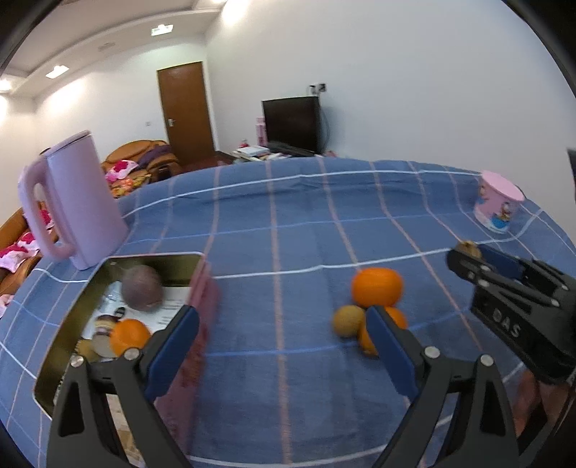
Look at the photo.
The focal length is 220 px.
Question: Nearer to camera: point (331, 108), or point (201, 264)?
Answer: point (201, 264)

Question: Nearer to camera: point (203, 346), or point (133, 246)?
Answer: point (203, 346)

Question: Nearer to camera: point (362, 287), or point (331, 246)?
Answer: point (362, 287)

